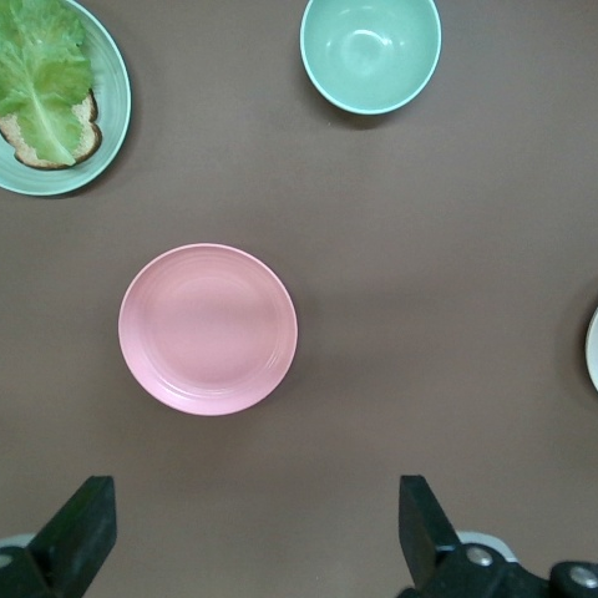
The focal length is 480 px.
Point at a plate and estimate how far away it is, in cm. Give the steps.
Location: (206, 314)
Opposite edges: (145, 267), (270, 392)
Span in the image = √((270 − 145)² + (392 − 267)²) = 177 px
Real span ≈ 19.7 cm
Depth = focal length × real span ÷ span in the image = 480 × 19.7 ÷ 177 = 53.4 cm
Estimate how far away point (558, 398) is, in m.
0.591
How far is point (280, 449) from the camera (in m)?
0.597
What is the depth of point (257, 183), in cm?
52.9
